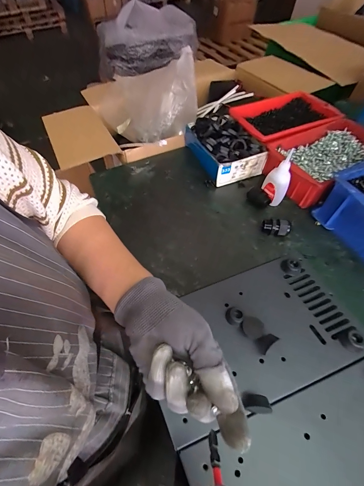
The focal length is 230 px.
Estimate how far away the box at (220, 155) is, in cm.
48.5
